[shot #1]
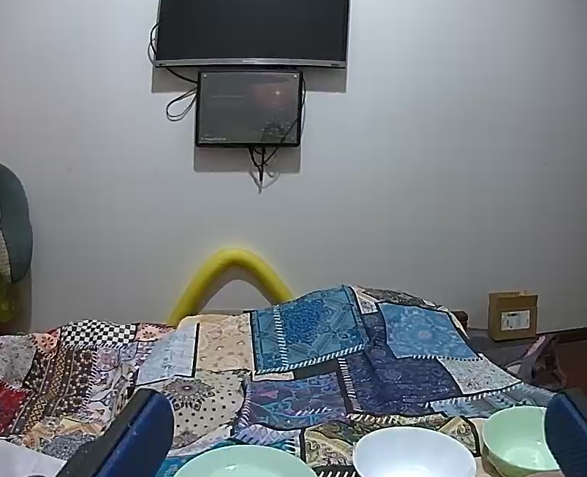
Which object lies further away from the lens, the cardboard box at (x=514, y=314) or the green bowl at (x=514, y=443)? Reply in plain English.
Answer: The cardboard box sits farther back.
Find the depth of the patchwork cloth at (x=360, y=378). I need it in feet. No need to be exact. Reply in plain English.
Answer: Depth: 3 feet.
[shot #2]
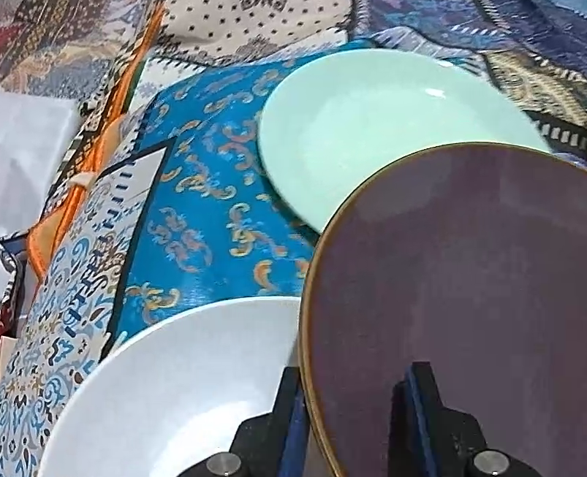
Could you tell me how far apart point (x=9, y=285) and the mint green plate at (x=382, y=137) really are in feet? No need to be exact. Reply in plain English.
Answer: I get 1 foot.
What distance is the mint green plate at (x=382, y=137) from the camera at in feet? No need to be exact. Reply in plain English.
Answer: Its depth is about 1 foot.
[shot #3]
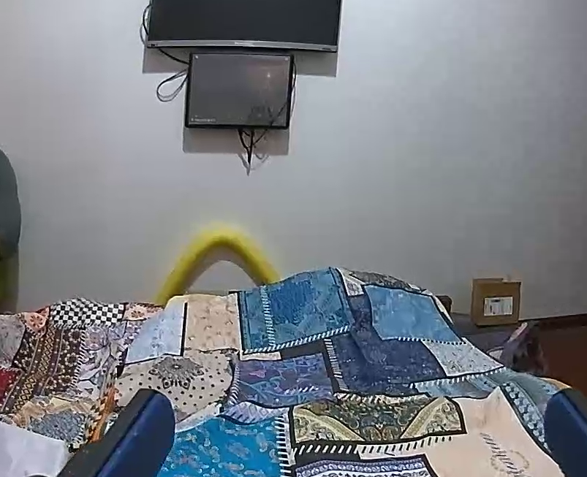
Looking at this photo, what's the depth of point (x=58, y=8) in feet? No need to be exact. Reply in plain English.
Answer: Roughly 5 feet from the viewpoint.
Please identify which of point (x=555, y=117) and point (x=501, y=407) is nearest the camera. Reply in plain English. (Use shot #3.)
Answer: Point (x=501, y=407).
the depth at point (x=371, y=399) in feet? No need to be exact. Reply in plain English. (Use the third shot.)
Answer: It's roughly 2 feet from the lens.
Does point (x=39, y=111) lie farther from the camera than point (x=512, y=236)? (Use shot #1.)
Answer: no
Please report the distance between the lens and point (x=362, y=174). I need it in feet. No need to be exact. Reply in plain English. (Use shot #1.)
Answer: Estimated at 6 feet.
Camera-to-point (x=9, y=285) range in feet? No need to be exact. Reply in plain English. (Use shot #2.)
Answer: It's about 1 foot away.
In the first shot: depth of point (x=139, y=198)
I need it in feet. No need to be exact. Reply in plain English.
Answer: Maybe 6 feet.
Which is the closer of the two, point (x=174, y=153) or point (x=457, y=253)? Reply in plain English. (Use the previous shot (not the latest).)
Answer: That would be point (x=457, y=253).
